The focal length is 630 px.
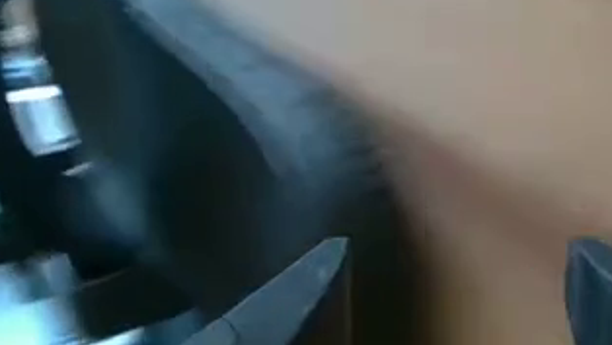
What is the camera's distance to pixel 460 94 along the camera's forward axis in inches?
5.17

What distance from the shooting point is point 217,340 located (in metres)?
0.071

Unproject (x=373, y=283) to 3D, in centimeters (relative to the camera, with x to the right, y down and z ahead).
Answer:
(1.6, 2.6, 14.8)

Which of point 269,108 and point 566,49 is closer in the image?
point 566,49

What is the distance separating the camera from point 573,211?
110mm

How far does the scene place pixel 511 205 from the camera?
0.406 ft

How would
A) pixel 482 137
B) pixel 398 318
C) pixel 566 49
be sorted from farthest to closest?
1. pixel 398 318
2. pixel 482 137
3. pixel 566 49

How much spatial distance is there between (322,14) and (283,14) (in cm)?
2.0

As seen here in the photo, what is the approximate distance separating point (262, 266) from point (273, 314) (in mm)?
136

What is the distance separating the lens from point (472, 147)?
13.1cm

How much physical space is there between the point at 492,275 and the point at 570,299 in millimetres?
34

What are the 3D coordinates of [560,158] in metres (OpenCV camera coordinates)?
(0.047, -0.002, 0.111)

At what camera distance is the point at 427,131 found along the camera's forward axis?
0.143 metres

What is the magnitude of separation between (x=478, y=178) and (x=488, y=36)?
30 millimetres

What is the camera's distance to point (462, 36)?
0.127m

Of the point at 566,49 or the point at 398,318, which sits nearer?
the point at 566,49

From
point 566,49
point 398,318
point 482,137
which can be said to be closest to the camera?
point 566,49

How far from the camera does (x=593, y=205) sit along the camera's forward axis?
0.106 m

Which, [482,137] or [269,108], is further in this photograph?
[269,108]

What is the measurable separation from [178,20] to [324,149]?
0.085 meters

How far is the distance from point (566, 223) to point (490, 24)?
0.041m

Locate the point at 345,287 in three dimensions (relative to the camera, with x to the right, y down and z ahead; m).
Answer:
(0.006, 0.017, 0.092)

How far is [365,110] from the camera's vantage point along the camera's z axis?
163 millimetres
